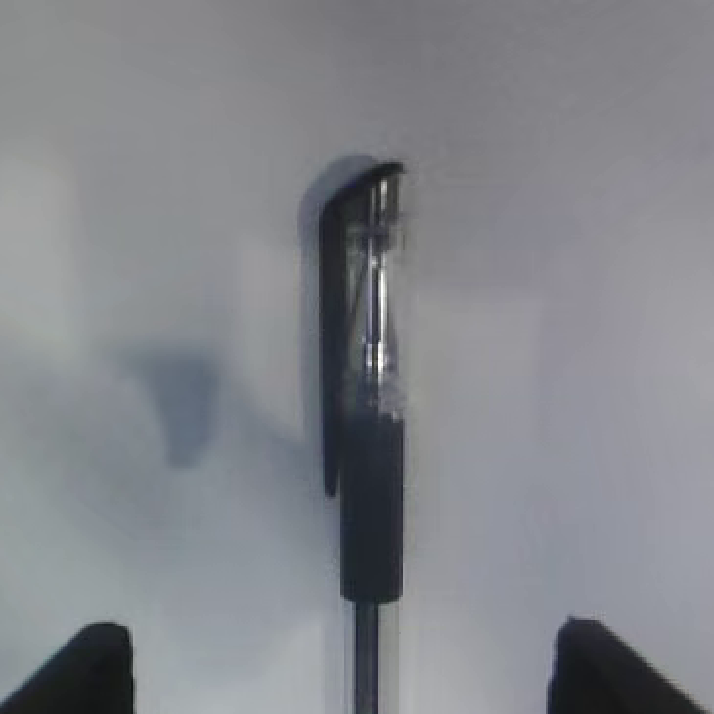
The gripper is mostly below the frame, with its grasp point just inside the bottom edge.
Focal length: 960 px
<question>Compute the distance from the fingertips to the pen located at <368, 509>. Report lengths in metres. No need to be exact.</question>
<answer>0.04</answer>
